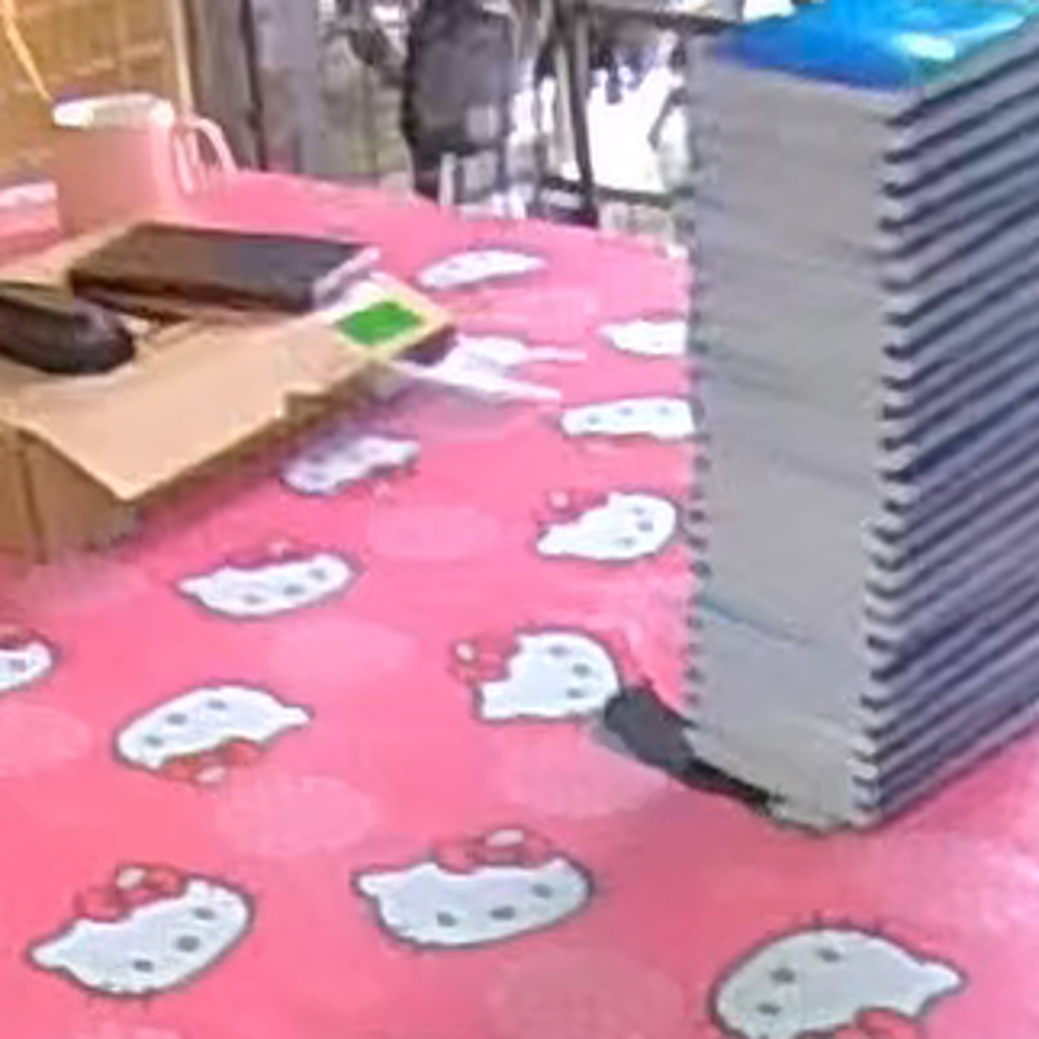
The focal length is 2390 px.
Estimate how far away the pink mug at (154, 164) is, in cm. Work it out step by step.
Edges: (51, 166), (237, 166)
True size ≈ 12.9 cm
Size in pixels = 237 − 51 = 186 px
Distance from the camera = focal length × true size / size in pixels = 2390 × 12.9 / 186 = 165.8 cm
